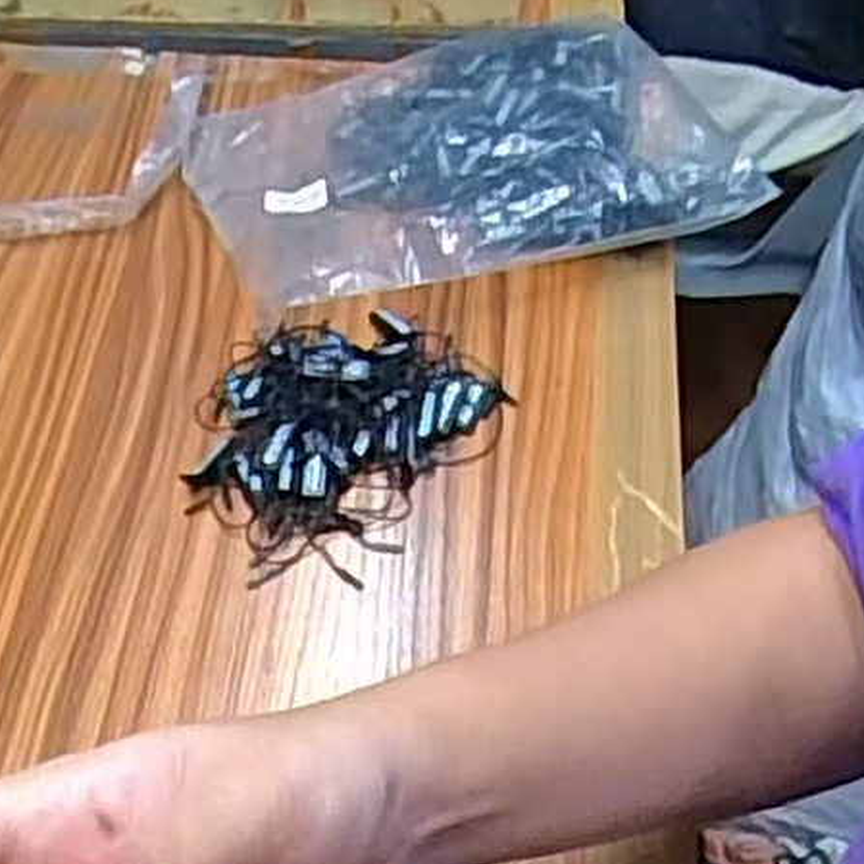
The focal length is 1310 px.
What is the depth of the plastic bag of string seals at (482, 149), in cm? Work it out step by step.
Edge pixels: (198, 202), (704, 108)
Actual size ≈ 25.5 cm
Size in the image = √((704 − 198)² + (202 − 108)²) = 515 px
Depth = focal length × actual size ÷ size in the image = 1310 × 25.5 ÷ 515 = 64.9 cm
